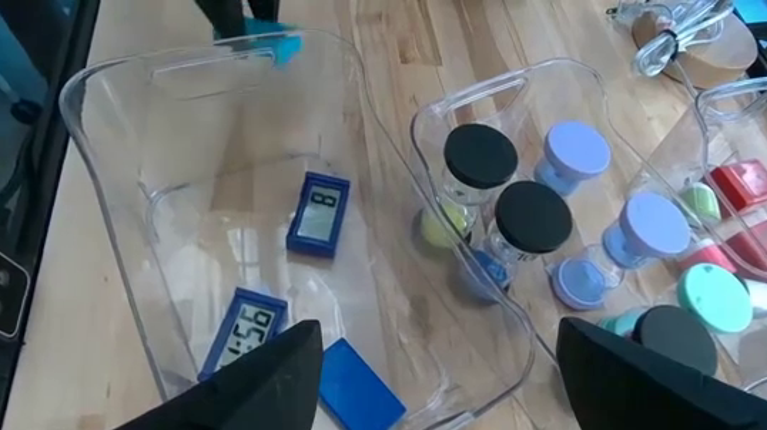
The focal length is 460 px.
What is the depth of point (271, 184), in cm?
36.3
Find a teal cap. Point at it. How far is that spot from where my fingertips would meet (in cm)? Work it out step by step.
Where the fingertips would meet: pixel (449, 336), depth ≈ 10.9 cm
Teal cap: pixel (714, 298), depth ≈ 26.8 cm
Forward = object depth - fingertip depth = 26.8 - 10.9 = 15.9 cm
Right of the fingertips ≈ 17.1 cm
Down from the fingertips ≈ 0.5 cm
Straight-line distance = √(forward² + right² + down²) = √(15.9² + 17.1² + 0.5²) = 23.4 cm
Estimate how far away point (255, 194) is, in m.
0.36
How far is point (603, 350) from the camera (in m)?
0.09
